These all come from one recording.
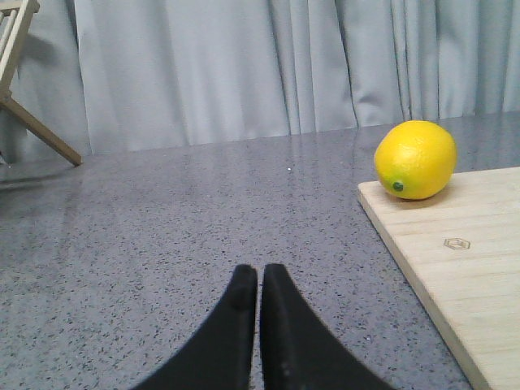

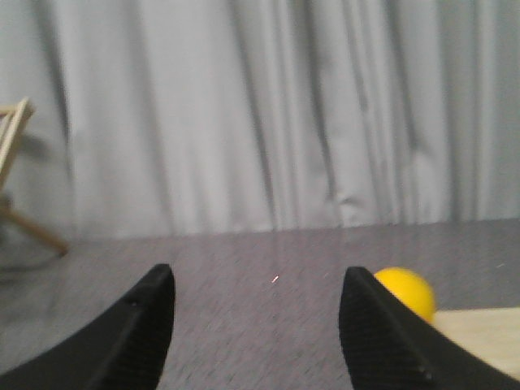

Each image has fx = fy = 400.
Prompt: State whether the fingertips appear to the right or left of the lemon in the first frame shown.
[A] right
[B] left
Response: B

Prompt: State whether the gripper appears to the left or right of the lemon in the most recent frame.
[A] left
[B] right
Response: A

